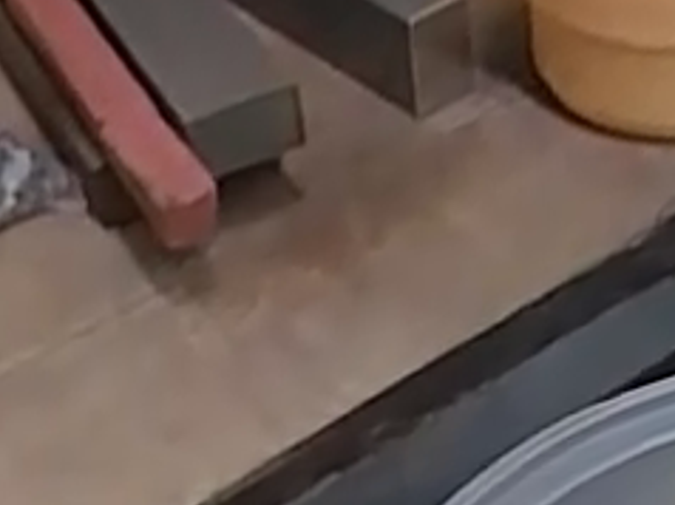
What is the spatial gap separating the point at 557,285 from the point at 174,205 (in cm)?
7.3

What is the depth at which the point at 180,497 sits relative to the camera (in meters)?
0.295

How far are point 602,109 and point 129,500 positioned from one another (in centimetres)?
13.0

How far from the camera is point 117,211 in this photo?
0.355m

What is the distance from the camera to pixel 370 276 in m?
0.334

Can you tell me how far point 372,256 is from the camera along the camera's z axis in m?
0.338

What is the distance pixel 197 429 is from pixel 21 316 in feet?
0.159

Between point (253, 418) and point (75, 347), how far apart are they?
41 mm

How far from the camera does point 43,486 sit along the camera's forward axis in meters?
0.303

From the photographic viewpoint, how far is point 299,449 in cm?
30.5

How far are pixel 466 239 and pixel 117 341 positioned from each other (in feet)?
0.225

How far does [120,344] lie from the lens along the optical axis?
329 mm

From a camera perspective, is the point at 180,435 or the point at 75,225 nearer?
the point at 180,435

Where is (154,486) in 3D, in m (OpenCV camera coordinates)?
(-0.031, 0.040, 0.298)

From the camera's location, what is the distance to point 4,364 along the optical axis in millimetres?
326

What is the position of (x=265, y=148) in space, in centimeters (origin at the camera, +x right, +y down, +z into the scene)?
(-1.4, -2.0, 33.9)

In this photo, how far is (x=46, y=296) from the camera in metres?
0.341

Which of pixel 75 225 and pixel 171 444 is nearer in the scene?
pixel 171 444

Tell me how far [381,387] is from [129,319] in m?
0.054

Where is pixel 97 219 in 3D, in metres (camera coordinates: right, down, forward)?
(-0.049, -0.007, 0.358)
